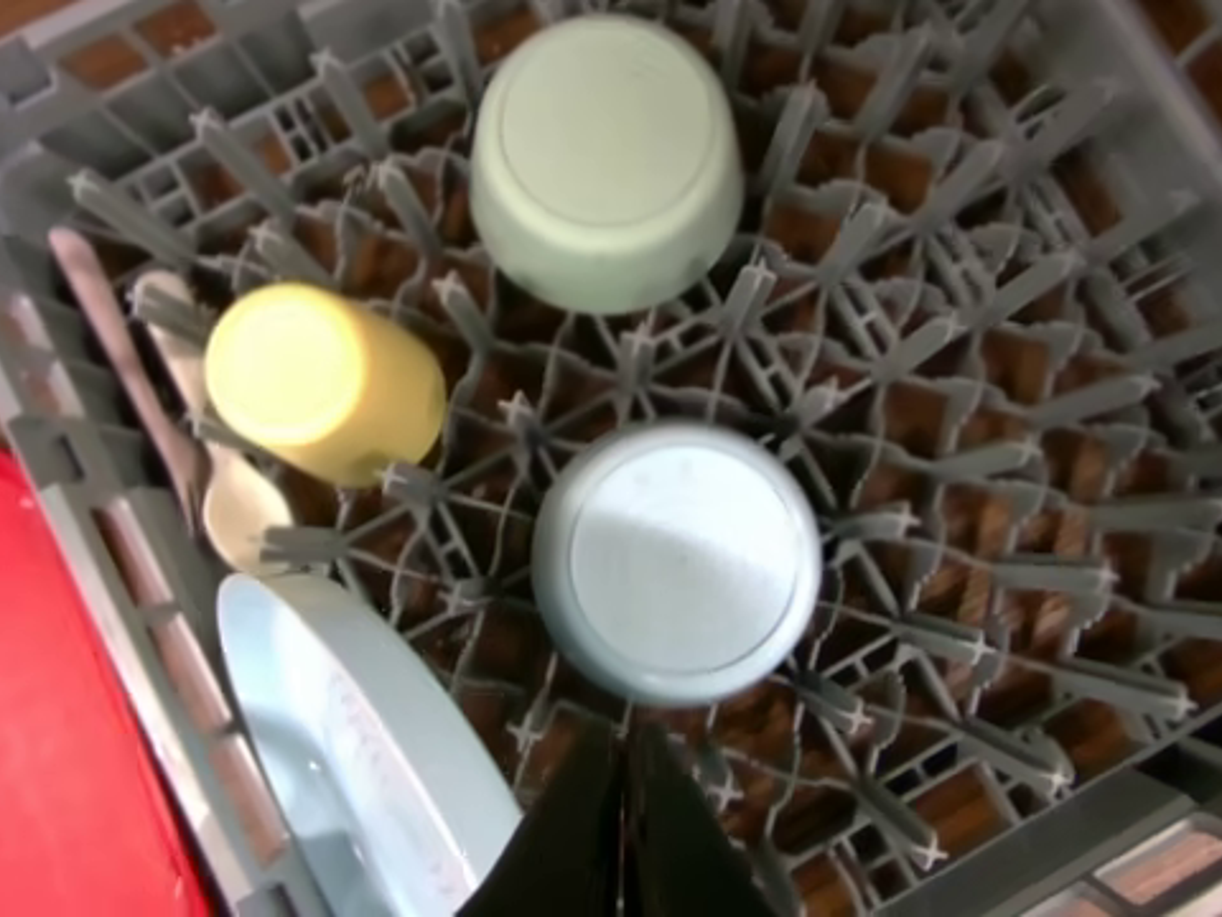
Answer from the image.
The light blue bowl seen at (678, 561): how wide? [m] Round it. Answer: 0.10
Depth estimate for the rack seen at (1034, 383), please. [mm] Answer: 373
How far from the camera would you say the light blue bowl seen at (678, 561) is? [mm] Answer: 289
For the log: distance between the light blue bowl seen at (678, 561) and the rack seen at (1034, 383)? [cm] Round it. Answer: 20
